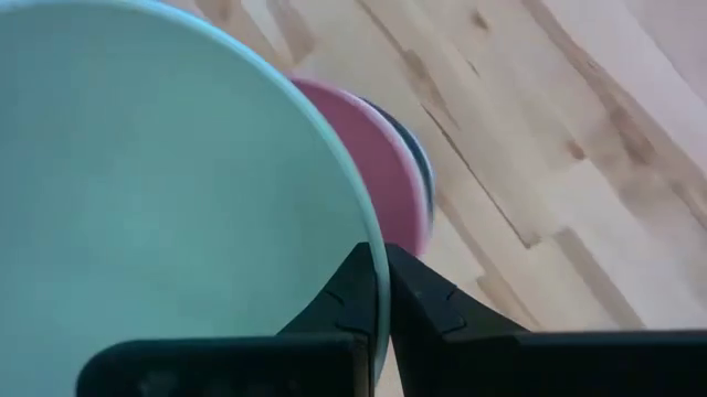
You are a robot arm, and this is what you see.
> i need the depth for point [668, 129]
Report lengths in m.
0.294 m.
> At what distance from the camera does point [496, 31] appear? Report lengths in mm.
321 mm from the camera.
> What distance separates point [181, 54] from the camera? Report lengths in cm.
Looks like 10.5 cm.
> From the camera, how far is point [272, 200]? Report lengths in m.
Roughly 0.119 m.
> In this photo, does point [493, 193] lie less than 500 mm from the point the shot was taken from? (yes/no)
yes
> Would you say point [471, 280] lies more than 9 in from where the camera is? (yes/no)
yes
